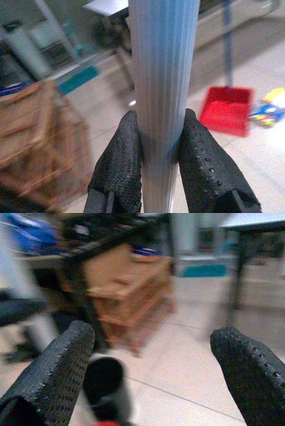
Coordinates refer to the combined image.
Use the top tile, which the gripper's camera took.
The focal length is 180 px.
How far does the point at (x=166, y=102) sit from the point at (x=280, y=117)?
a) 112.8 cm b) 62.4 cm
a
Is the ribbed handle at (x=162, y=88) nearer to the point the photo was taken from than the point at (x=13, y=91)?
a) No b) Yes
b
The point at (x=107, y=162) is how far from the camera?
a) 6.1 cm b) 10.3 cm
a
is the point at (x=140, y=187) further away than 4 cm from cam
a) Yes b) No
a
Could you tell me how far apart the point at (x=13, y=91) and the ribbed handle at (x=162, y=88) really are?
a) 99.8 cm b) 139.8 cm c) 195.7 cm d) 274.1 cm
b
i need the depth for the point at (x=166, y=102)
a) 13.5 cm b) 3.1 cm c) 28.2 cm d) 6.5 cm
d
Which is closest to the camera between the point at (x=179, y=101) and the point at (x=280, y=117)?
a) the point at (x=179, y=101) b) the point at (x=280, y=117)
a
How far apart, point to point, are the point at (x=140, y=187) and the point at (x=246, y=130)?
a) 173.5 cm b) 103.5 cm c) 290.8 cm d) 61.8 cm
b
